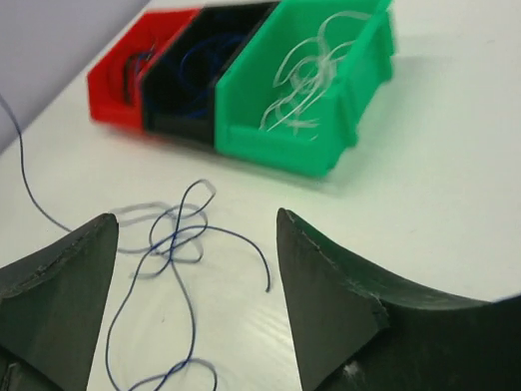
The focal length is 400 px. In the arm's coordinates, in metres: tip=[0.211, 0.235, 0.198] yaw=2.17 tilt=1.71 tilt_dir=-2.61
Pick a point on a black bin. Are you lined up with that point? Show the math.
Black bin: pixel (178, 87)
Spot straight below the gripper: (325, 382)
Gap right in the image ≈ -0.090 m
Gap up in the image ≈ 0.336 m
Image right, in the arm's axes = (cos(yaw), sin(yaw)) = (cos(2.17), sin(2.17)) = (-0.564, 0.826)
Image up, in the arm's axes = (-sin(yaw), cos(yaw)) = (-0.826, -0.564)
Move = gap right * image right + gap up * image up = -0.090 * (-0.564, 0.826) + 0.336 * (-0.826, -0.564) = (-0.227, -0.264) m
Target = tip + move = (0.211, 0.235) + (-0.227, -0.264) = (-0.016, -0.029) m
Distance to move = sqrt((-0.227)^2 + (-0.264)^2) = 0.348 m
Lined up (within 0.02 m)? 0.348 >= 0.02, so no
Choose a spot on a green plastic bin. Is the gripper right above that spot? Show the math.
Green plastic bin: pixel (246, 92)
Spot straight below the gripper: (325, 382)
Gap right in the image ≈ -0.004 m
Gap up in the image ≈ 0.252 m
Image right, in the arm's axes = (cos(yaw), sin(yaw)) = (cos(2.17), sin(2.17)) = (-0.564, 0.826)
Image up, in the arm's axes = (-sin(yaw), cos(yaw)) = (-0.826, -0.564)
Move = gap right * image right + gap up * image up = -0.004 * (-0.564, 0.826) + 0.252 * (-0.826, -0.564) = (-0.206, -0.145) m
Target = tip + move = (0.211, 0.235) + (-0.206, -0.145) = (0.005, 0.090) m
Distance to move = sqrt((-0.206)^2 + (-0.145)^2) = 0.252 m
Lined up (within 0.02 m)? 0.252 >= 0.02, so no
